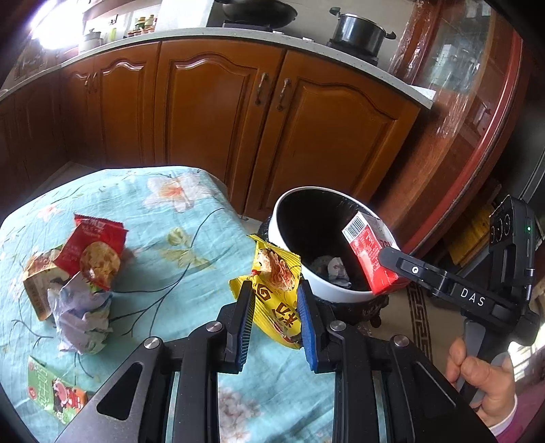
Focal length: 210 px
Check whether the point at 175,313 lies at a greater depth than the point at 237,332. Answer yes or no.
Yes.
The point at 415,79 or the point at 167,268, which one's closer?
The point at 167,268.
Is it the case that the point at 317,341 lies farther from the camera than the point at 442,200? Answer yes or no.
No.
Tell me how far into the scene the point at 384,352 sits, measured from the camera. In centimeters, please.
6.1cm.
